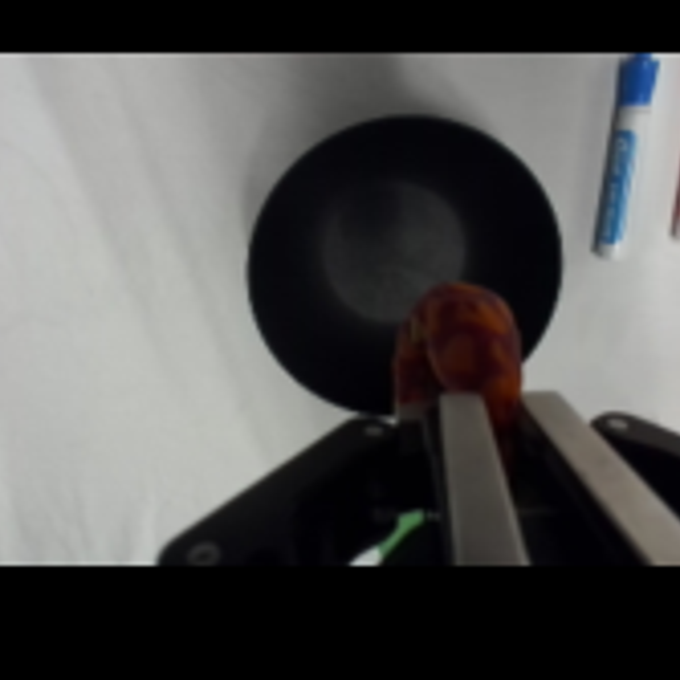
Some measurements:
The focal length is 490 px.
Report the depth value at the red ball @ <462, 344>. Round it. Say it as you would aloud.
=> thirteen centimetres
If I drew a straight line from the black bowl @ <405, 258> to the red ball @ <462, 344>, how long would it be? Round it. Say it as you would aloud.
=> twenty-one centimetres
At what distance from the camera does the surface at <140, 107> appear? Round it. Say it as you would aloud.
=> thirty centimetres
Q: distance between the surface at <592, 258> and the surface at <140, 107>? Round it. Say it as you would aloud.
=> thirty centimetres
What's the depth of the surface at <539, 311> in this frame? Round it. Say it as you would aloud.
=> twenty-eight centimetres
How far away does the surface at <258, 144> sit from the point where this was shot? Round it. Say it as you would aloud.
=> thirty centimetres
